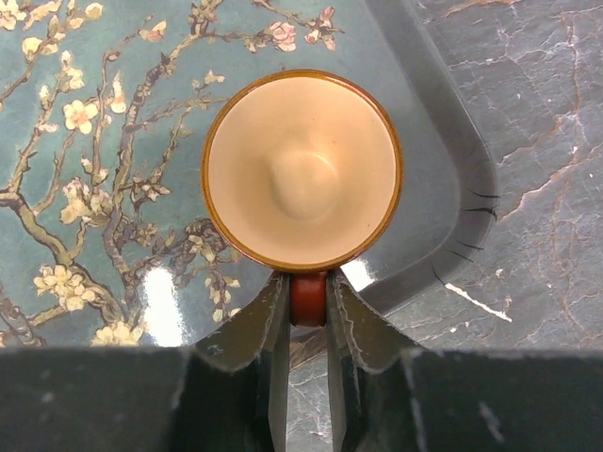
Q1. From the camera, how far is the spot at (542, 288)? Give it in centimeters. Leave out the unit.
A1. 19

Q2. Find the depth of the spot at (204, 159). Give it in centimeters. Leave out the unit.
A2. 13

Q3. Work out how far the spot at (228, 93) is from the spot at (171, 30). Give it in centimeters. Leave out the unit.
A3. 4

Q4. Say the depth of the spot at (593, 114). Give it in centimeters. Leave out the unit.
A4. 19

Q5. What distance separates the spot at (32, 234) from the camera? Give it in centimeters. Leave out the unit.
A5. 18

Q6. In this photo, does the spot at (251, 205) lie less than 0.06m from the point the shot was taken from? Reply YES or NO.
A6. NO

